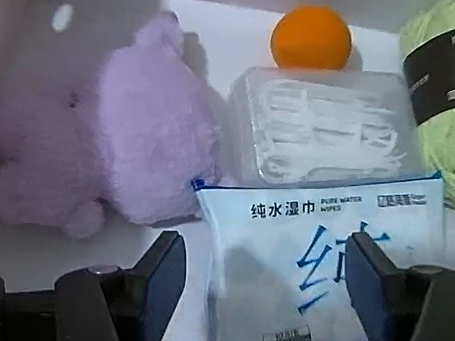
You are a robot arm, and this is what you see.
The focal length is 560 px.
Operator: With sorted(objs, key=lambda o: -o.x), would the orange ball appear after or before a detection at the image's centre column?
Robot: before
Operator: From the camera's viewpoint, would 'go left of the purple plush toy' be a good hint for finding the orange ball?
Robot: no
Operator: If the image were mirrored left-to-right, which side would the purple plush toy be on relative to the white wipe packet at x=277, y=271, left or right?
Robot: right
